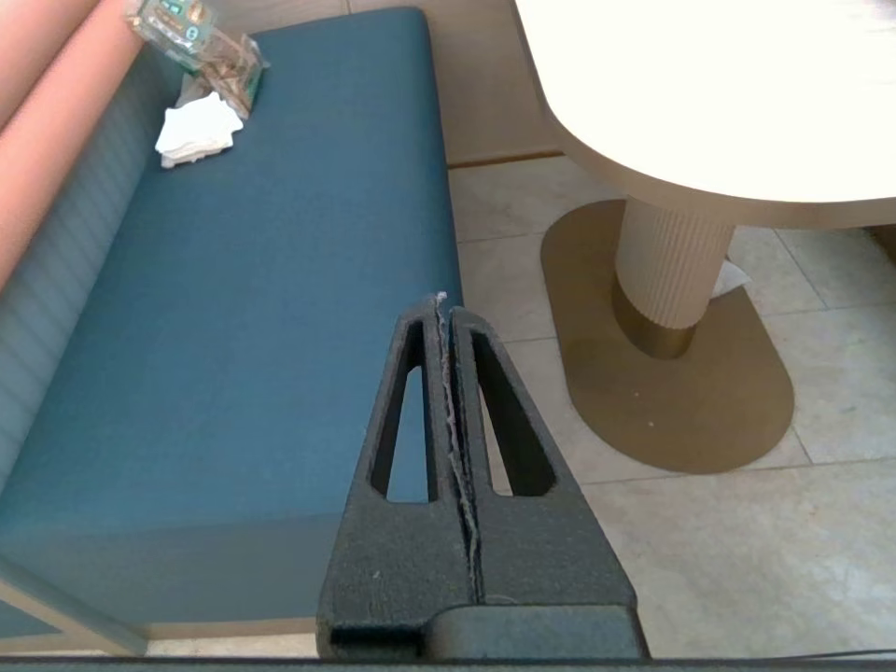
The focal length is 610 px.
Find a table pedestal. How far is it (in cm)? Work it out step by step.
Position in the image: (675, 370)
Opposite edges: (565, 372), (750, 303)
Apparent size = sqrt((750 - 565)**2 + (372 - 303)**2) = 197 px
Real size ~ 41.1 cm
Distance from the camera = focal length * real size / apparent size = 610 * 41.1 / 197 = 127.3 cm
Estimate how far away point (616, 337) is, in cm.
122.8
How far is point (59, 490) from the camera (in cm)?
65.0
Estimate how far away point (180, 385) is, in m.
0.720
